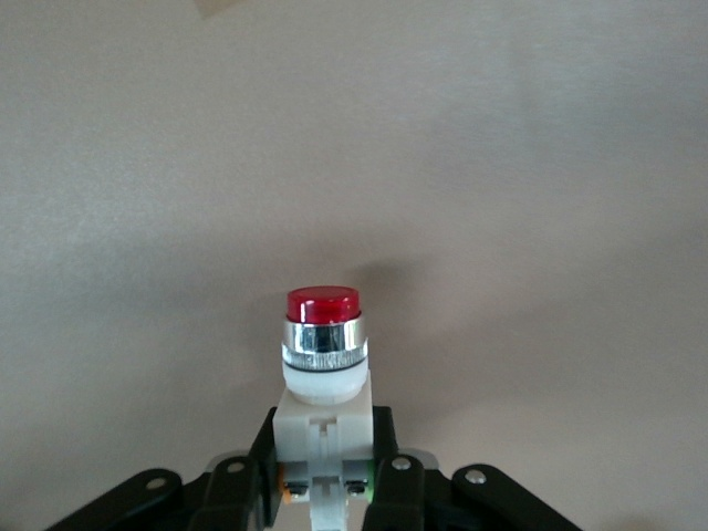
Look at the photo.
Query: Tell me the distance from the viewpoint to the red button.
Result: about 136 millimetres
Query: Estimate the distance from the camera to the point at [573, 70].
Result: about 153 millimetres
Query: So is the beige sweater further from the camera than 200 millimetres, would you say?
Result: can't see any beige sweater
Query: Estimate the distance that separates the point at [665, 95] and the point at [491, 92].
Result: about 64 millimetres
